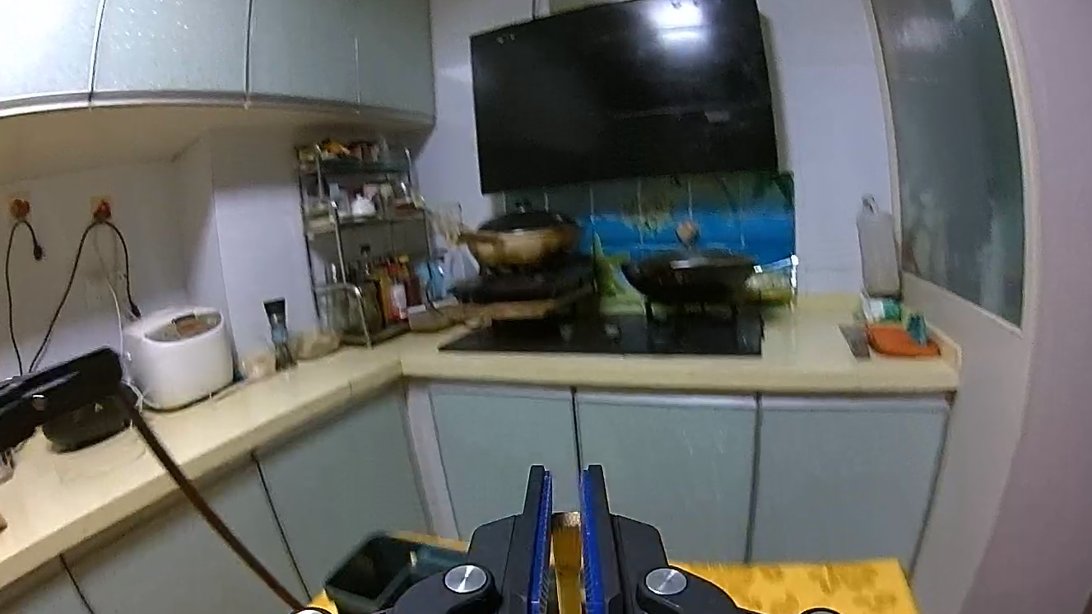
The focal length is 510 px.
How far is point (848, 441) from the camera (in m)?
0.817
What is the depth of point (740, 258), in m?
1.023
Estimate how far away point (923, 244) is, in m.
0.930
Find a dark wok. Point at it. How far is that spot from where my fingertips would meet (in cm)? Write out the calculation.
Where the fingertips would meet: pixel (570, 500), depth: about 12.9 cm
Dark wok: pixel (673, 278), depth: about 99.8 cm
Ahead = object depth - fingertip depth = 99.8 - 12.9 = 86.9 cm
Right of the fingertips: about 21.5 cm
Down from the fingertips: about -20.2 cm
Straight-line distance = sqrt(ahead^2 + right^2 + down^2) = sqrt(86.9^2 + 21.5^2 + (-20.2)^2) = 91.8 cm
